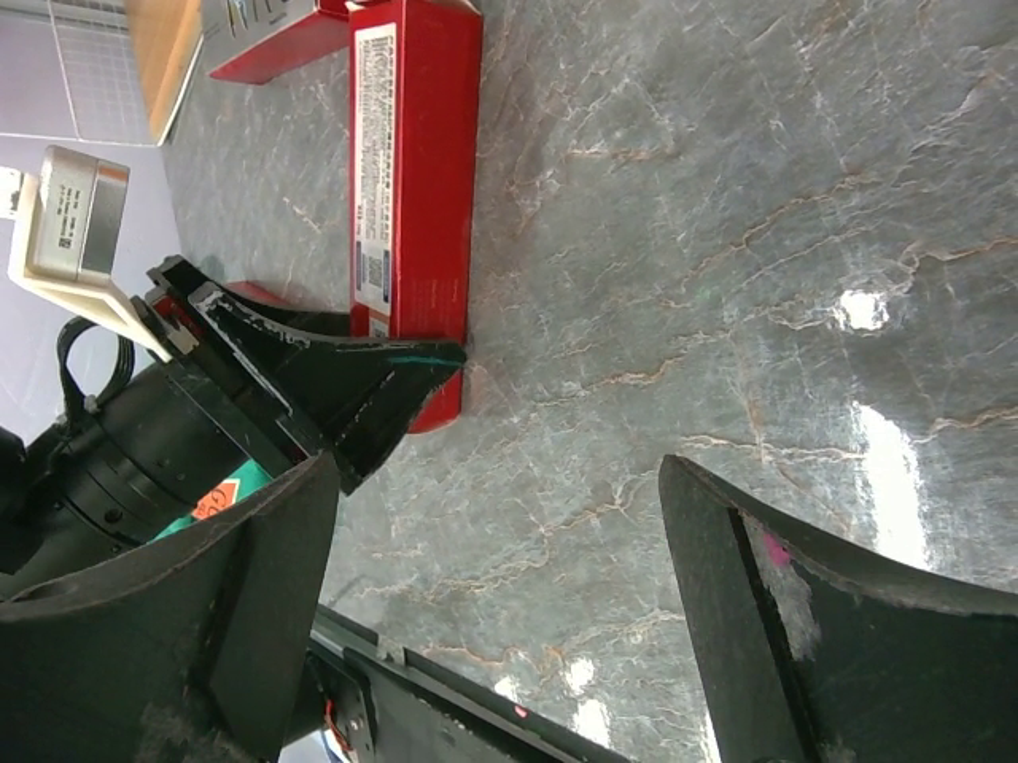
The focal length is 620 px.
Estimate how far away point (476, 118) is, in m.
0.273
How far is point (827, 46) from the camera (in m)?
0.161
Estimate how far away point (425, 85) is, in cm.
25.3
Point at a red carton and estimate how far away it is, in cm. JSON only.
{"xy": [415, 48], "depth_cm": 24.6}
